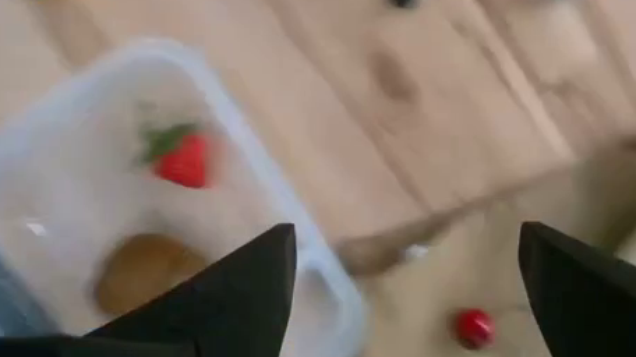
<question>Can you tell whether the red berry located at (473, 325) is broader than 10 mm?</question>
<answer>yes</answer>
